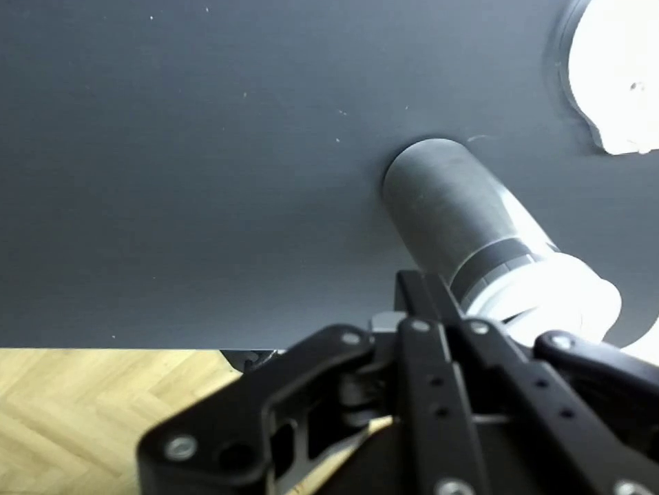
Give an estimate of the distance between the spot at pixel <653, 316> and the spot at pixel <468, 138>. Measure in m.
Approx. 0.336 metres.
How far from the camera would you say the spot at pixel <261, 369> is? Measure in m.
Approx. 0.108 metres.
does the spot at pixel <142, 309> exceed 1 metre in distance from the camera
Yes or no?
No.
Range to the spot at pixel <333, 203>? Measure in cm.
Approx. 49.1 centimetres.
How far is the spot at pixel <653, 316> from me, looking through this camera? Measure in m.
Approx. 0.598 metres.
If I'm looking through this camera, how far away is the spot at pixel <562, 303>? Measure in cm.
Approx. 27.0 centimetres.
